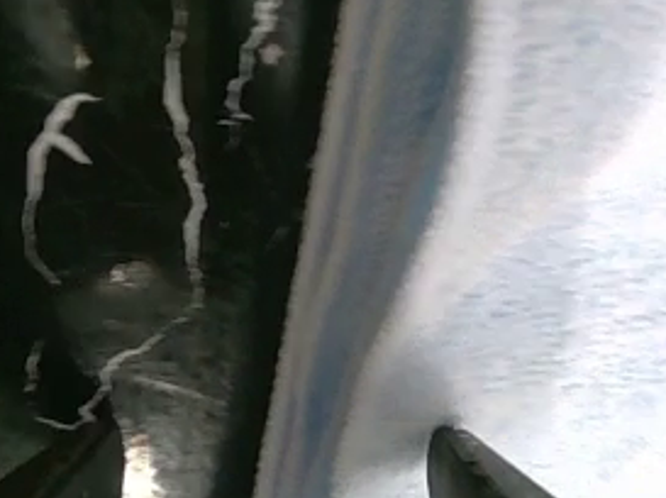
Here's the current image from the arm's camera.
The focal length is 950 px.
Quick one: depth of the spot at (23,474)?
111 mm
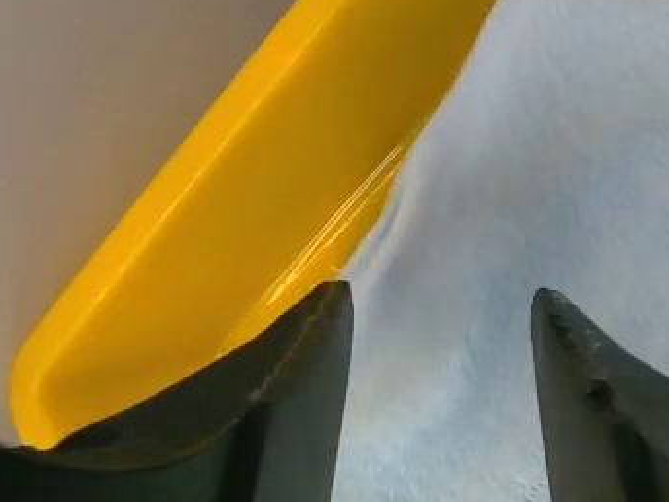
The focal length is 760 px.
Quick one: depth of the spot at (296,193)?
206 mm
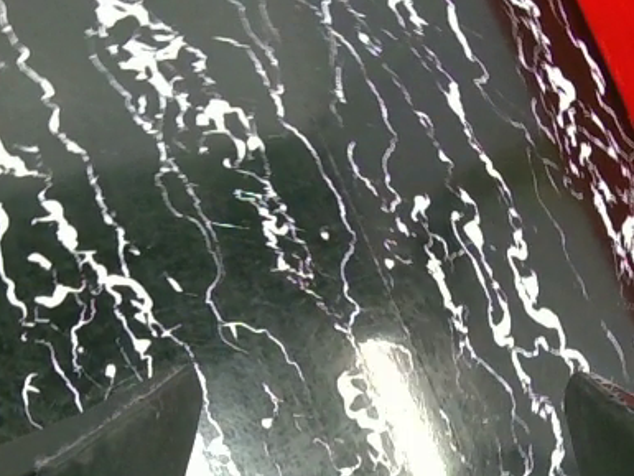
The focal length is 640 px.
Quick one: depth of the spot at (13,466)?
87 mm
